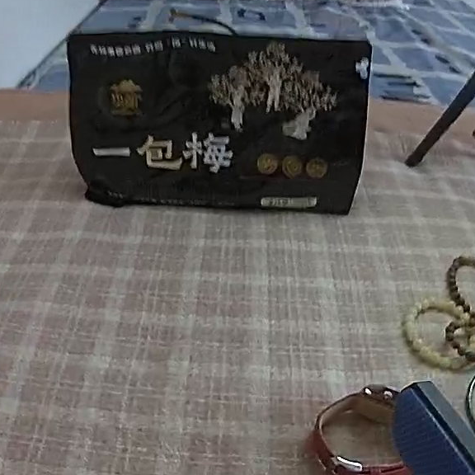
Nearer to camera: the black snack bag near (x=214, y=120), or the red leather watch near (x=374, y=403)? red leather watch
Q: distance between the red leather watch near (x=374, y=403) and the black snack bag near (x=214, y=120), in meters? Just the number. 0.243
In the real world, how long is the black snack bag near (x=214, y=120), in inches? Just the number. 9.2
